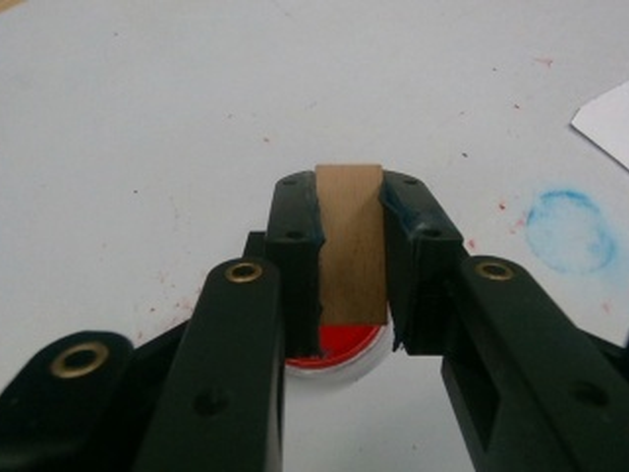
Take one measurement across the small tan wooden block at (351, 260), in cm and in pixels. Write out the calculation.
Physical size ~ 3.7 cm
Edge pixels: (348, 166), (354, 324)
Apparent size = sqrt((354 - 348)**2 + (324 - 166)**2) = 158 px
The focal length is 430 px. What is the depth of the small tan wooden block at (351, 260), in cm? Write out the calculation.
Depth = focal length * physical size / apparent size = 430 * 3.7 / 158 = 10.1 cm
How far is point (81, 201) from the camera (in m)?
0.254
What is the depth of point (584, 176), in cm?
23.6
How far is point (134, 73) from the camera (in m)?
0.294
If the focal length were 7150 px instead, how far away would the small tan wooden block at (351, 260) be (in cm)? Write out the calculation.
Depth = focal length * physical size / apparent size = 7150 * 3.7 / 158 = 167.4 cm
